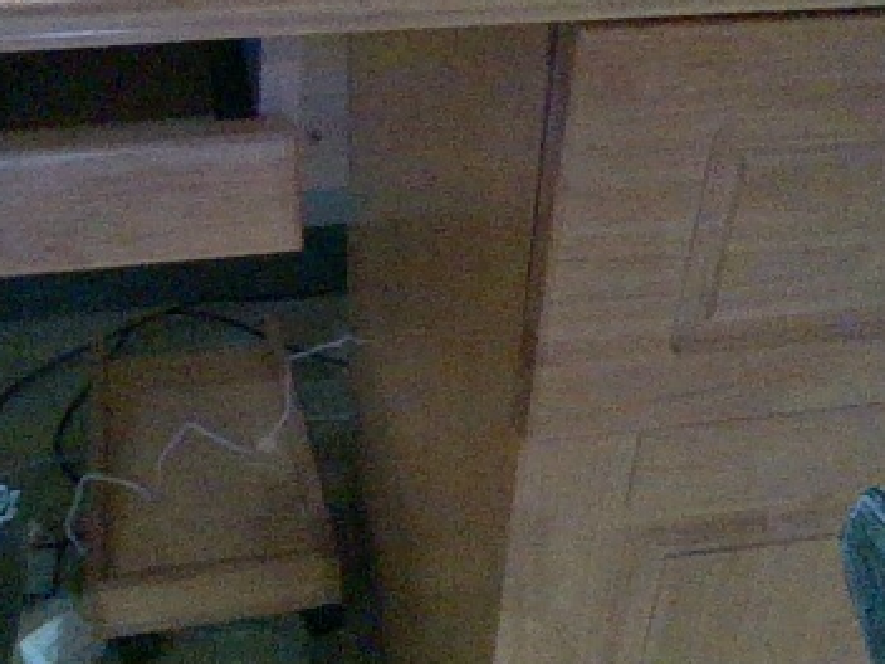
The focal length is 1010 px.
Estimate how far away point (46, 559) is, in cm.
113.1
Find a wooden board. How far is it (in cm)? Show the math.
Position in the image: (230, 542)
Edges: (91, 501), (316, 470)
Size in pixels = √((316 − 91)² + (501 − 470)²) = 227 px
True size ≈ 24.5 cm
Distance from the camera = focal length × true size ÷ size in pixels = 1010 × 24.5 ÷ 227 = 109.0 cm
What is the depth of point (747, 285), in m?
0.419
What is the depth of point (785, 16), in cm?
35.2
